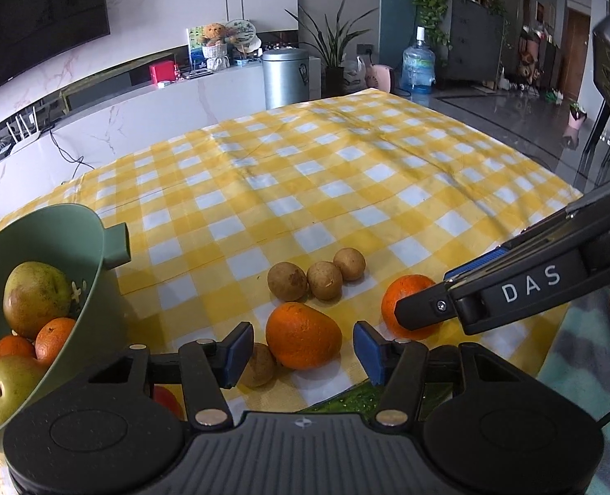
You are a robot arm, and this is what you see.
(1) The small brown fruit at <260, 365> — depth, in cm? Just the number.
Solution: 16.8
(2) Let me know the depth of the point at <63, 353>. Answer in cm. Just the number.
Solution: 10.0
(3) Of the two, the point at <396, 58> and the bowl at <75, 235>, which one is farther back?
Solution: point at <396, 58>
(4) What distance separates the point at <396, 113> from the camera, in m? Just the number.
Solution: 0.526
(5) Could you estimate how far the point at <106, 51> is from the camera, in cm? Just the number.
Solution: 117.3
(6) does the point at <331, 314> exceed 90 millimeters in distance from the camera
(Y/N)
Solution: Y.
